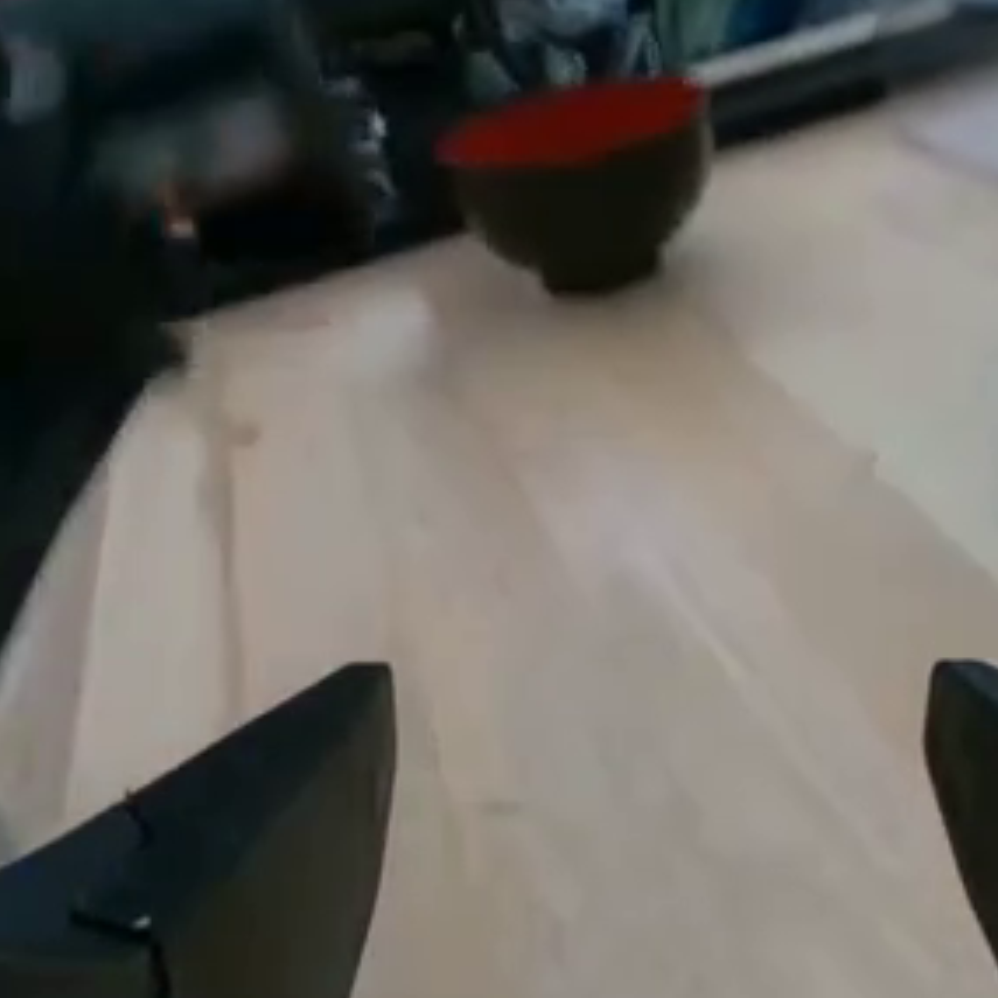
Input: Is the bowl small enough across to fit a 1.6 inches opening?
Output: no
